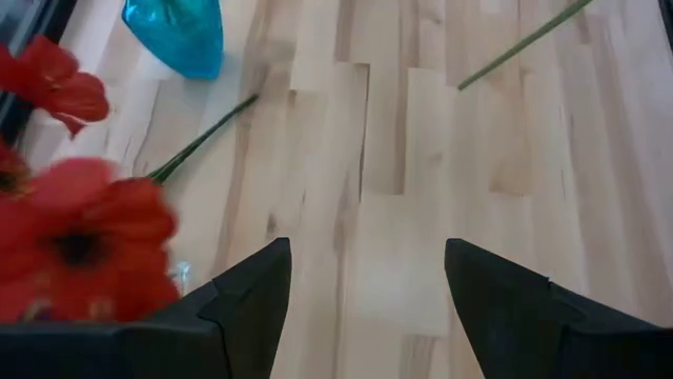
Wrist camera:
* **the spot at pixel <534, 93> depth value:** 38.0 centimetres
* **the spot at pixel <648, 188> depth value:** 34.8 centimetres
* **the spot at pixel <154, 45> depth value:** 31.5 centimetres
